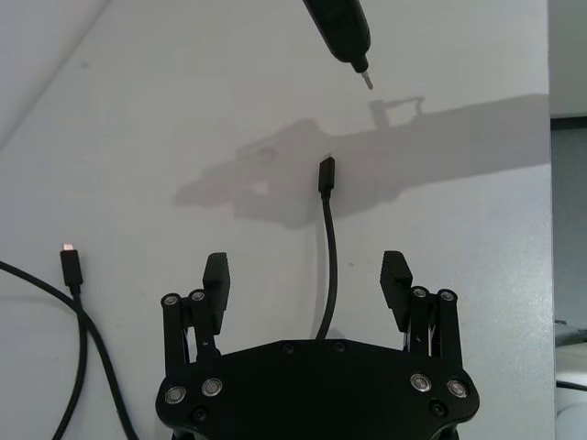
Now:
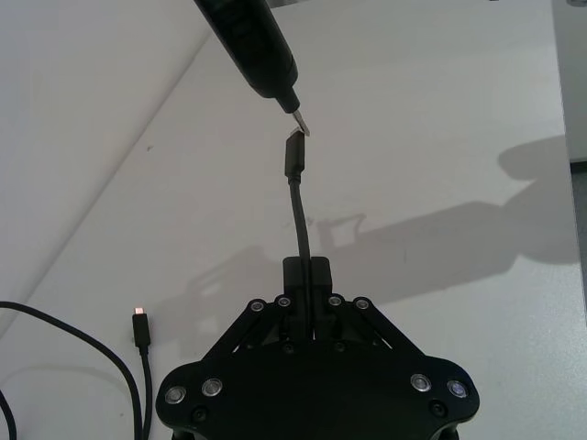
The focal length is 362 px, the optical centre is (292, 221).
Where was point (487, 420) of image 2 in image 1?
hidden
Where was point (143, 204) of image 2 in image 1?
[76, 130]
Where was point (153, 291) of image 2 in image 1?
[87, 226]
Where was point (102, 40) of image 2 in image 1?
out of view
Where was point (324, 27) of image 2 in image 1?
out of view
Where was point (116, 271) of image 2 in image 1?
[42, 204]
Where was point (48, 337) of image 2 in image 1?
out of view
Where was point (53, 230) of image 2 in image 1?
out of view
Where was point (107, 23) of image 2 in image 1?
out of view
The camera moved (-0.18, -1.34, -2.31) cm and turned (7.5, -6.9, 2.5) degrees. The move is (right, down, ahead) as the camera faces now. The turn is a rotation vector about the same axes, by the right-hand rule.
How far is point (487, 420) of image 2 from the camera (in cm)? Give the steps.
In image 1: hidden, so can't triangulate
Estimated depth: about 20.2 cm
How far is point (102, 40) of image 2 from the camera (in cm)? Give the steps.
In image 1: out of view, so can't triangulate
Estimated depth: about 45.4 cm
